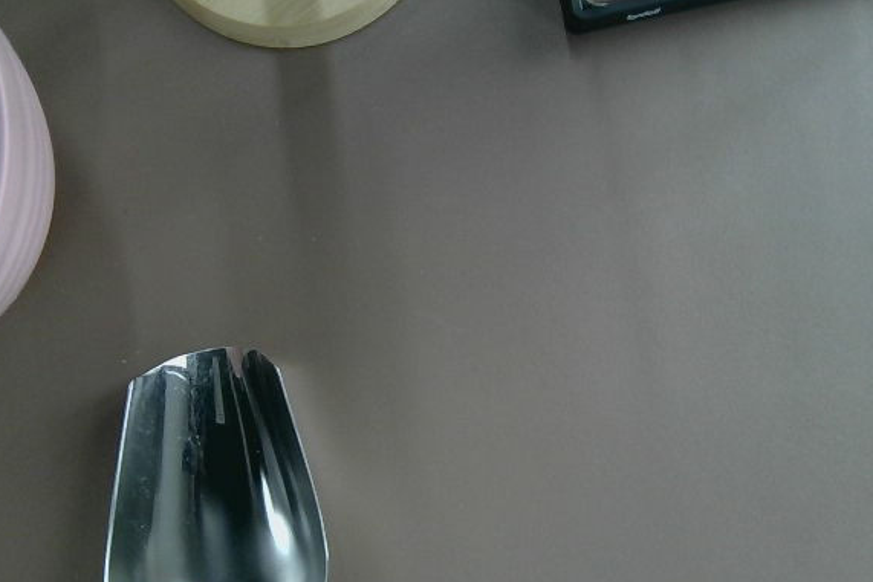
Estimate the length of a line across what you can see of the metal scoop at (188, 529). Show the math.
True size: about 9.4 cm
Edges: (111, 522), (324, 543)
Size in the image = sqrt((324 - 111)^2 + (543 - 522)^2) = 214 px
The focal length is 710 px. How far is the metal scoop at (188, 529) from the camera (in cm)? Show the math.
Depth = focal length * true size / size in the image = 710 * 9.4 / 214 = 31.2 cm
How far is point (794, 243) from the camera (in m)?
0.333
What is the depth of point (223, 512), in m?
0.313
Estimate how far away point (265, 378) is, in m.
0.320
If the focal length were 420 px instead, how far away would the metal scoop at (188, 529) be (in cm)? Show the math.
Depth = focal length * true size / size in the image = 420 * 9.4 / 214 = 18.4 cm
